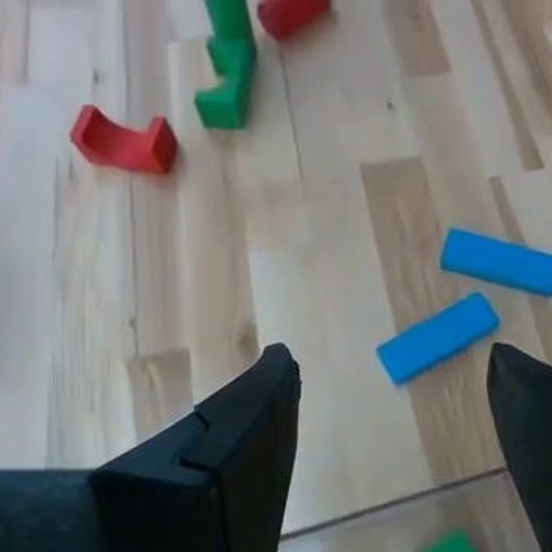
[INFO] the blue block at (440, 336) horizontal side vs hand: Right
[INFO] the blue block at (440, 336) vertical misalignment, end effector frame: 79 mm down
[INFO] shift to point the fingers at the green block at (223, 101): 97 mm to the left; 56 mm up
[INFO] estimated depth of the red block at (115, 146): 359 mm
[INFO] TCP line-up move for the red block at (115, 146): 177 mm to the left; 26 mm up
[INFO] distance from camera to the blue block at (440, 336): 306 mm
